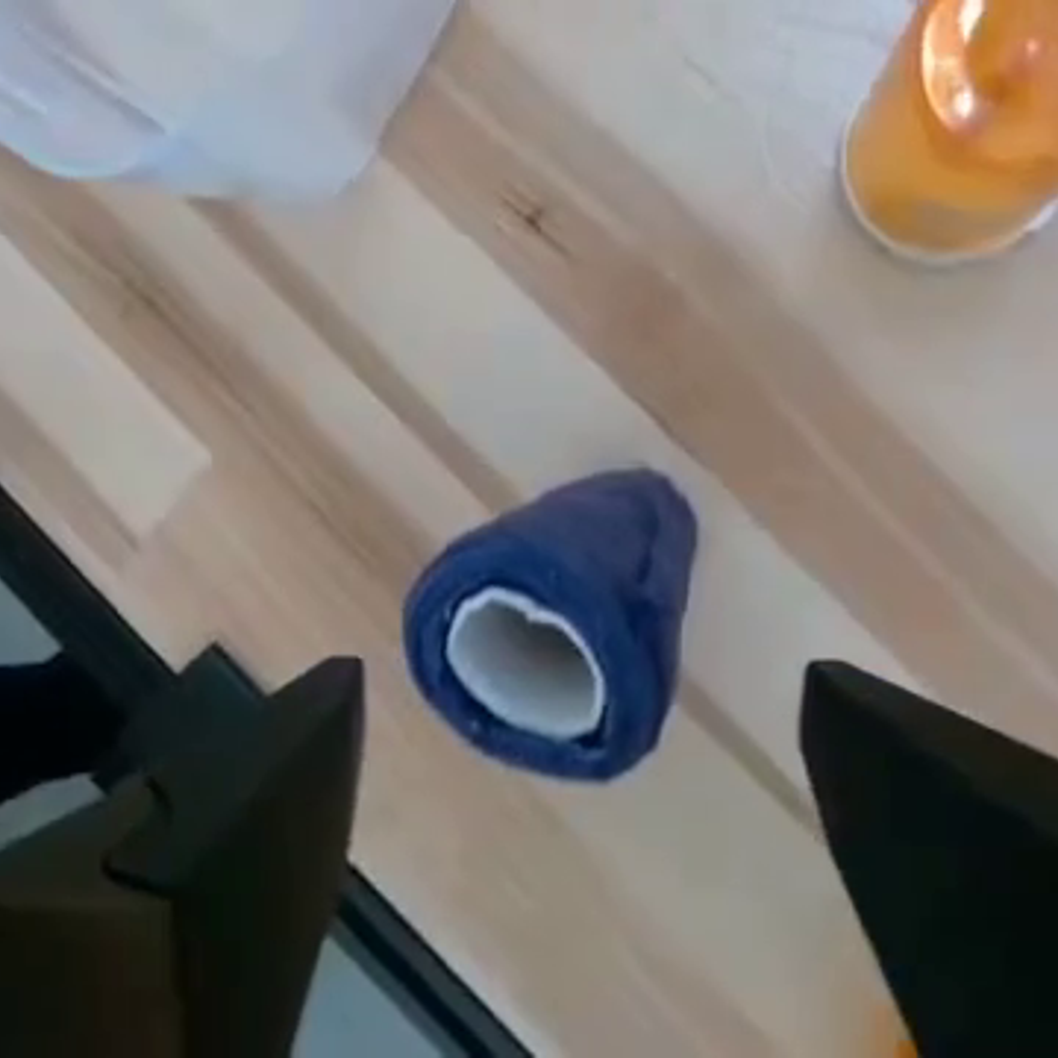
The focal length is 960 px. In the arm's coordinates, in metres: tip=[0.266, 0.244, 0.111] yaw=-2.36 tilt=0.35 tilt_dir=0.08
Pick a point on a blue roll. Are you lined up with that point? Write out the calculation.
Blue roll: pixel (542, 612)
Spot straight below the gripper: (612, 658)
Gap right in the picture ~ -0.009 m
Gap up in the picture ~ 0.005 m
Picture right, in the arm's axes = (cos(yaw), sin(yaw)) = (cos(-2.36), sin(-2.36)) = (-0.710, -0.704)
Picture up, in the arm's axes = (-sin(yaw), cos(yaw)) = (0.704, -0.710)
Move = gap right * picture right + gap up * picture up = -0.009 * (-0.710, -0.704) + 0.005 * (0.704, -0.710) = (0.010, 0.003) m
Target = tip + move = (0.266, 0.244) + (0.010, 0.003) = (0.276, 0.247) m
Length of the move = sqrt(0.010**2 + 0.003**2) = 0.010 m
Lined up (within 0.02 m)? 0.010 < 0.02, so yes
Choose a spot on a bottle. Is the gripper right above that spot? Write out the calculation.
Bottle: pixel (1027, 86)
Spot straight below the gripper: (612, 658)
Gap right in the picture ~ 0.053 m
Gap up in the picture ~ 0.077 m
Picture right, in the arm's axes = (cos(yaw), sin(yaw)) = (cos(-2.36), sin(-2.36)) = (-0.710, -0.704)
Picture up, in the arm's axes = (-sin(yaw), cos(yaw)) = (0.704, -0.710)
Move = gap right * picture right + gap up * picture up = 0.053 * (-0.710, -0.704) + 0.077 * (0.704, -0.710) = (0.017, -0.092) m
Target = tip + move = (0.266, 0.244) + (0.017, -0.092) = (0.283, 0.152) m
Length of the move = sqrt(0.017**2 + (-0.092)**2) = 0.094 m
Lined up (within 0.02 m)? 0.094 >= 0.02, so no
